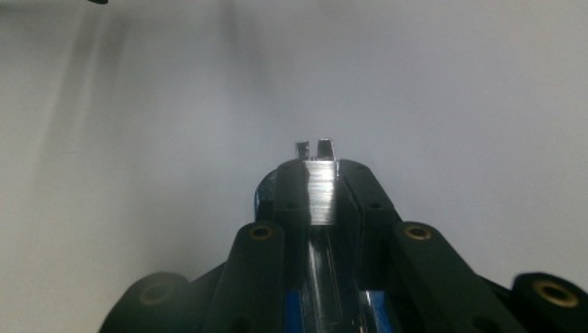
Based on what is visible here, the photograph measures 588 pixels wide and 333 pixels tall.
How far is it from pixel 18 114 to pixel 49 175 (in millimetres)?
59

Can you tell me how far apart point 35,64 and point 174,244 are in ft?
0.59

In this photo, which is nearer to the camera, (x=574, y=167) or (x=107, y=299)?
(x=107, y=299)

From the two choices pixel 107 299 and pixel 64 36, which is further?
pixel 64 36

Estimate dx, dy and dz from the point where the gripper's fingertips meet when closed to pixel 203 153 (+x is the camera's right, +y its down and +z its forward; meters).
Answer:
(-0.059, -0.014, 0.055)

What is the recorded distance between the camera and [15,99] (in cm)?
19.5

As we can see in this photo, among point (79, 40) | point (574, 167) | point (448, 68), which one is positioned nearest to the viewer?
point (574, 167)

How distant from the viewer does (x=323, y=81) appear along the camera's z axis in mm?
192

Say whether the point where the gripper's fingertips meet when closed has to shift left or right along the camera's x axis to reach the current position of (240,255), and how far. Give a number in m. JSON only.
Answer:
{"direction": "left", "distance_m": 0.020}

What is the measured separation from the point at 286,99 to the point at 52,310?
154 mm

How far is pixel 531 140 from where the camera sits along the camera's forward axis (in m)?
0.16

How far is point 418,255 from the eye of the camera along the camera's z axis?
0.06m

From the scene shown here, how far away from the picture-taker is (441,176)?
15.4cm

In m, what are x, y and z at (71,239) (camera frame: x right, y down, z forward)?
(-0.108, 0.036, 0.145)

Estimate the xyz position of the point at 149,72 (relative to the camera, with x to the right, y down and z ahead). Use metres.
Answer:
(-0.098, -0.063, 0.203)

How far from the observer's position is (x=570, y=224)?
0.14m

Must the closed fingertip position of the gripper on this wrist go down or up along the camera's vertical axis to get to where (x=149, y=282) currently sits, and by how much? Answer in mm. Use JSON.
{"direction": "down", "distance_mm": 16}

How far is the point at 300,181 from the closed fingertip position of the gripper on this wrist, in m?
0.02

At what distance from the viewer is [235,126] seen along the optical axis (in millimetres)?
176

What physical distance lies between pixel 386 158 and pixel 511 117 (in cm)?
8.0

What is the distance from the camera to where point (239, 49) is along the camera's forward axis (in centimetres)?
21.1

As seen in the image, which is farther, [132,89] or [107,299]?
[132,89]

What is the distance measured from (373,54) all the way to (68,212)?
0.662 ft

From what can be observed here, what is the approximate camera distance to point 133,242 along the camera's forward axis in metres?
0.14

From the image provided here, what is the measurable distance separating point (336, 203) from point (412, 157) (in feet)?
0.28

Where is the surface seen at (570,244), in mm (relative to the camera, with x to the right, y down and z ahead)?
(123, 35, 134)

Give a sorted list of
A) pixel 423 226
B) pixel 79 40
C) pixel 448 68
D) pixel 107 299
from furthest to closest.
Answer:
pixel 79 40 → pixel 448 68 → pixel 107 299 → pixel 423 226
